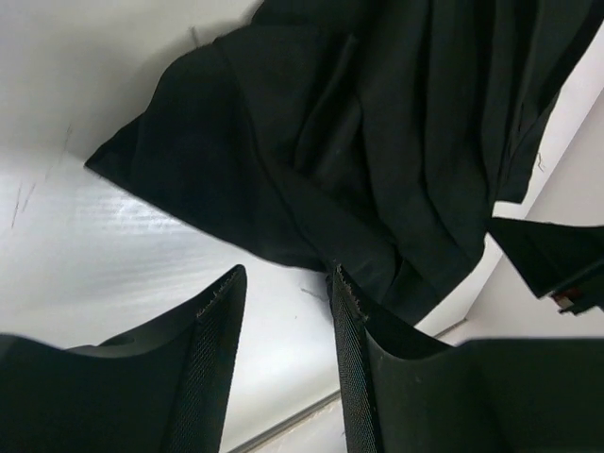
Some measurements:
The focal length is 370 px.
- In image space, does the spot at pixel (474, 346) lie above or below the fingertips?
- below
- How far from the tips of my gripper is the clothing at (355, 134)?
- 4.3 inches
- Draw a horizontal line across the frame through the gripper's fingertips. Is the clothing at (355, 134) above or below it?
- above
